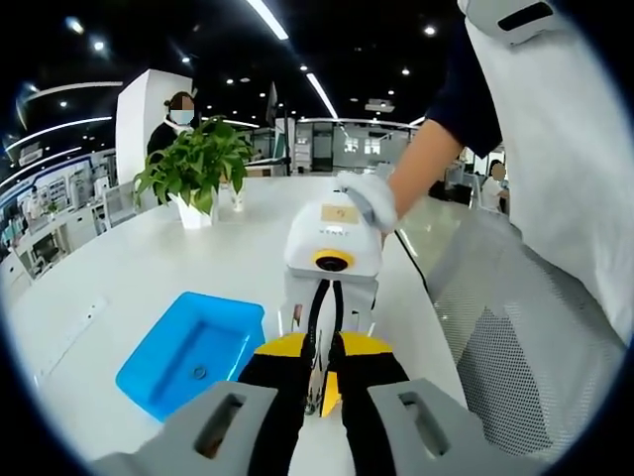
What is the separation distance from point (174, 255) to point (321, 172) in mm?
5343

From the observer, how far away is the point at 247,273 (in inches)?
14.65

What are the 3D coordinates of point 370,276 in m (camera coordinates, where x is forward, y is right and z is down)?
(0.166, 0.041, 0.031)

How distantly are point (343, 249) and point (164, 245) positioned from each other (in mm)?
559

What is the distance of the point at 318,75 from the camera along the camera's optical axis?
3.29 metres

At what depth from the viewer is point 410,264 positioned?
407 mm

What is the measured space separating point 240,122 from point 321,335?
6042 mm

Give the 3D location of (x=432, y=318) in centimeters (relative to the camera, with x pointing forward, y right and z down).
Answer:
(26.1, 16.4, 11.9)

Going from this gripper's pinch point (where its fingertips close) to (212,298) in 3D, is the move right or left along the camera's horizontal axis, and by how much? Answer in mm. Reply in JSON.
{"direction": "left", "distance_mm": 138}

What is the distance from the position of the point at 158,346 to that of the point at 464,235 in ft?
1.52

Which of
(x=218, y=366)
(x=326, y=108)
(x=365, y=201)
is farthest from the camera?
(x=326, y=108)

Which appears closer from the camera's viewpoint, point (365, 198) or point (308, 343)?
point (308, 343)

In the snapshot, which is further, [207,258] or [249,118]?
[249,118]

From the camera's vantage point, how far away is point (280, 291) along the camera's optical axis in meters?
0.33

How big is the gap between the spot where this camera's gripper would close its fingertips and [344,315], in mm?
58

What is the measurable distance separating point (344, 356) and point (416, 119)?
664.1 centimetres

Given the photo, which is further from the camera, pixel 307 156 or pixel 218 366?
pixel 307 156

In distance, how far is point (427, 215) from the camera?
11.796 ft

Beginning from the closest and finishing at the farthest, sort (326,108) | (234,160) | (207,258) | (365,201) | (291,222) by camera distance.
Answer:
1. (365,201)
2. (207,258)
3. (234,160)
4. (291,222)
5. (326,108)

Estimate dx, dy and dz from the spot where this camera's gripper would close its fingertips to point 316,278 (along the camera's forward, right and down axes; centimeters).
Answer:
(6.8, -0.8, -2.3)

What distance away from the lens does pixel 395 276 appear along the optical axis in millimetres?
371

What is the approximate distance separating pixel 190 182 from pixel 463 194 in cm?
539.5

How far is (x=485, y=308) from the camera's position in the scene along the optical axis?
204 mm

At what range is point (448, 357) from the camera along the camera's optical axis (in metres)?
0.19

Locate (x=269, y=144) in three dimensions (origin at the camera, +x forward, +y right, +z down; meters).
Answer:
(5.157, -1.385, -2.550)

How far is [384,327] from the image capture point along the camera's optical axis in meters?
0.26

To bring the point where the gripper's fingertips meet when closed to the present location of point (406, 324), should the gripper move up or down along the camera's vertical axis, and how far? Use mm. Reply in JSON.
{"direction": "down", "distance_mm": 62}
